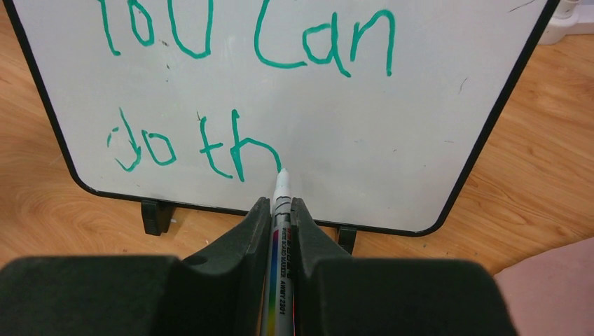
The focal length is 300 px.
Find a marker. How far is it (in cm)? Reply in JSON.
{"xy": [281, 243], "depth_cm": 11.5}
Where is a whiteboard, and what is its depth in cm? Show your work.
Location: (206, 92)
Opposite edges: (50, 117), (496, 117)
Span in pixels = 496 - 50 = 446 px
True span: about 32.5 cm
Distance from the camera = focal length * true span / span in pixels = 300 * 32.5 / 446 = 21.9 cm
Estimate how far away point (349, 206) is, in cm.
25.1
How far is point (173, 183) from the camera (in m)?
0.253
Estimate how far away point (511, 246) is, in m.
0.269
